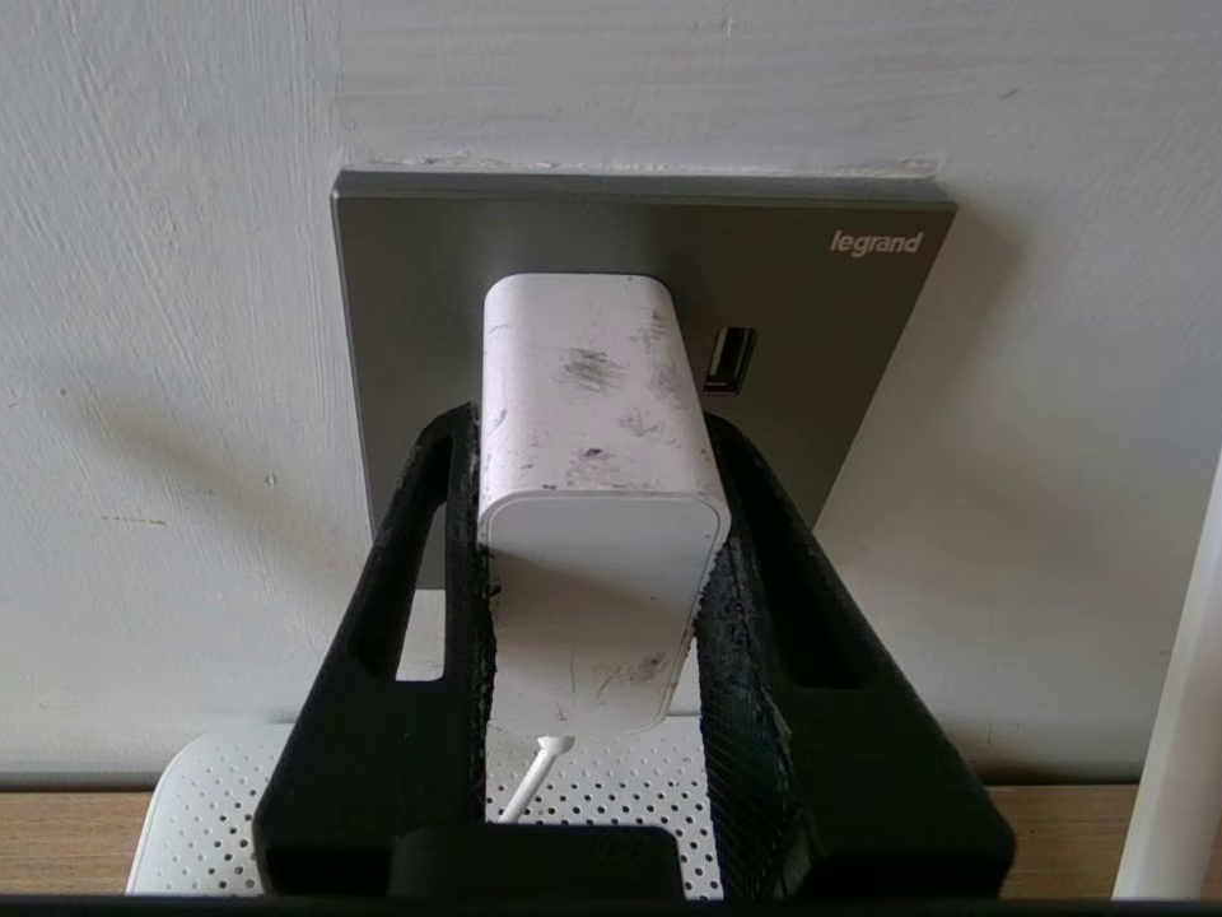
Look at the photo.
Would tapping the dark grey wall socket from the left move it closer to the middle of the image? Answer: No.
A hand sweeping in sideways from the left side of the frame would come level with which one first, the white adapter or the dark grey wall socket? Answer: The white adapter.
